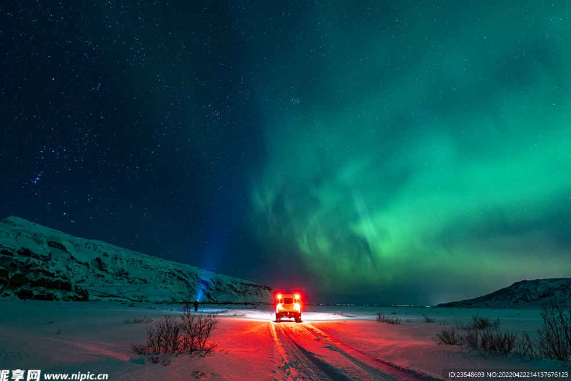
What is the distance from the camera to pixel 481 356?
853 cm

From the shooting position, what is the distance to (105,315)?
86.0 ft

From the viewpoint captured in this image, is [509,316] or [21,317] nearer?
[21,317]

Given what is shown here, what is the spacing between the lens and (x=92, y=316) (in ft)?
80.9

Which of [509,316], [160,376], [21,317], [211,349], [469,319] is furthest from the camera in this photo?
[509,316]

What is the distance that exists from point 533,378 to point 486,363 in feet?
5.10

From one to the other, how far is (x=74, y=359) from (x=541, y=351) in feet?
43.3

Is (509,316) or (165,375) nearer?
(165,375)

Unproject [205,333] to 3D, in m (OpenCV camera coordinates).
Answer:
(-2.89, 5.18, 10.49)

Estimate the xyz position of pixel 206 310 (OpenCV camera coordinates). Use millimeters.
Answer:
(-12205, 18590, 44647)

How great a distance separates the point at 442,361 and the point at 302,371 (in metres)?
4.26

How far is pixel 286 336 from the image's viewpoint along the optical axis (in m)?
14.3

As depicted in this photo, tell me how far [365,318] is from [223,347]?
26217 mm

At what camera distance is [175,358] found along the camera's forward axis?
7583 mm

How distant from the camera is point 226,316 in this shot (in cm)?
2905

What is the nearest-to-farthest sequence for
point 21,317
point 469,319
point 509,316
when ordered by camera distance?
point 21,317 → point 469,319 → point 509,316

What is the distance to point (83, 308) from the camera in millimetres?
36371

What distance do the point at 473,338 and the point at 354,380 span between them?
21.5 feet

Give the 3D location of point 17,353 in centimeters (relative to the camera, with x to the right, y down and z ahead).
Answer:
(-634, 386, 680)

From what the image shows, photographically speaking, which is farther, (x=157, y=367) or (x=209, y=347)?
(x=209, y=347)

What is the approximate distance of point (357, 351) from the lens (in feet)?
33.4

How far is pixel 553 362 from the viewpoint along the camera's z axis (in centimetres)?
746

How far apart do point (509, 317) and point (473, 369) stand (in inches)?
1612
